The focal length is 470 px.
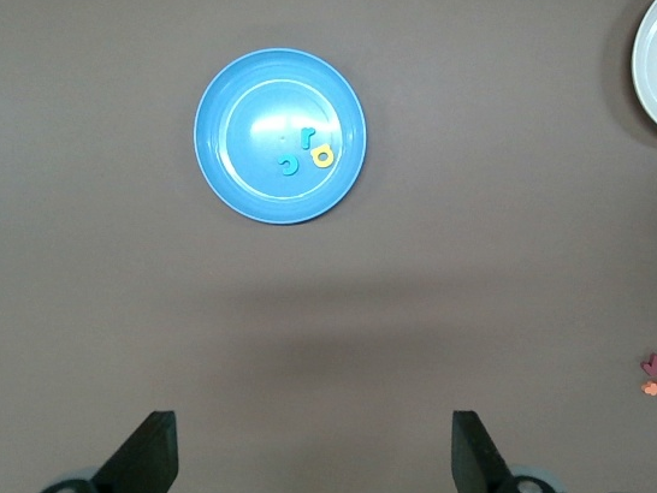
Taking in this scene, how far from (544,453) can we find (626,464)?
11.2 centimetres

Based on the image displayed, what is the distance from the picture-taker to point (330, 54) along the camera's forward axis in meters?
0.539

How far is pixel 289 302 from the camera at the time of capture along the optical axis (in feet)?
1.920

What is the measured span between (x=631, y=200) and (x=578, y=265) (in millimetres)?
101

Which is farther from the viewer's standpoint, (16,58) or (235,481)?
(235,481)

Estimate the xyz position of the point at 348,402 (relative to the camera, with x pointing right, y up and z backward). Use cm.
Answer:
(2.6, -20.1, -60.2)

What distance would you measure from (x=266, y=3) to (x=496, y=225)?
37.6cm

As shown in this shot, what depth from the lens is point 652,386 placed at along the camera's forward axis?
583mm

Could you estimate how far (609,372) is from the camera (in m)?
0.586

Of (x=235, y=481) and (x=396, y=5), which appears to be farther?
(x=235, y=481)

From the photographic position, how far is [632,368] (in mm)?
584

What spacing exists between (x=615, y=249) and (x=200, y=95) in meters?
0.538

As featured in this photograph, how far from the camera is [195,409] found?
61.1cm

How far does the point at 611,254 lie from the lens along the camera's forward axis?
56.3 centimetres

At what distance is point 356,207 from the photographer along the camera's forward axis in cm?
56.5

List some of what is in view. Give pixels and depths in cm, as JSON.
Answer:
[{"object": "blue plate", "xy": [246, 185], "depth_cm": 55.8}]

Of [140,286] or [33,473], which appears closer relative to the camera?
[140,286]

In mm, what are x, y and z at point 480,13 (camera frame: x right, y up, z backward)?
(175, 268, -526)
